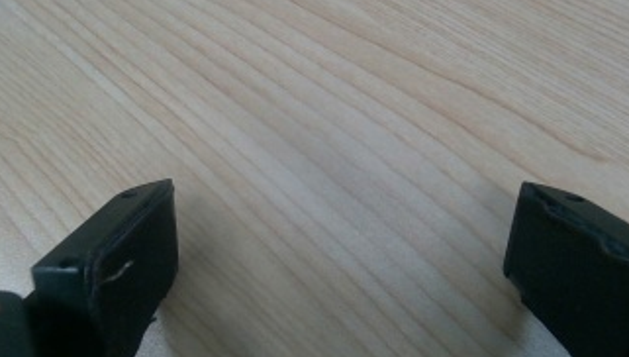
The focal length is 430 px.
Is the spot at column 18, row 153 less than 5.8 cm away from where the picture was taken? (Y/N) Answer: N
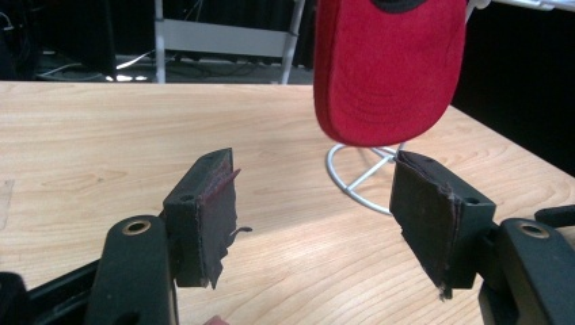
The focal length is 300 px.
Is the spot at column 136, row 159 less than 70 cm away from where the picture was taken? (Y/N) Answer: Y
